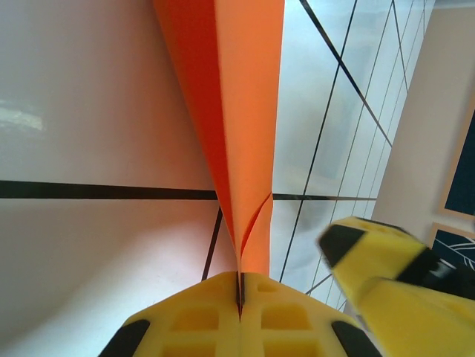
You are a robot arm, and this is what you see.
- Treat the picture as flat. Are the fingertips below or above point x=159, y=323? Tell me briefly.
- In the picture, the fingertips are above point x=159, y=323.
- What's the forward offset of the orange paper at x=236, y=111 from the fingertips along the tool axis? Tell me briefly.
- The approach depth from the fingertips to the orange paper at x=236, y=111 is about 0.038 meters.
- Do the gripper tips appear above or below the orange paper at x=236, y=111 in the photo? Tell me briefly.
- The gripper tips appear below the orange paper at x=236, y=111 in the photo.
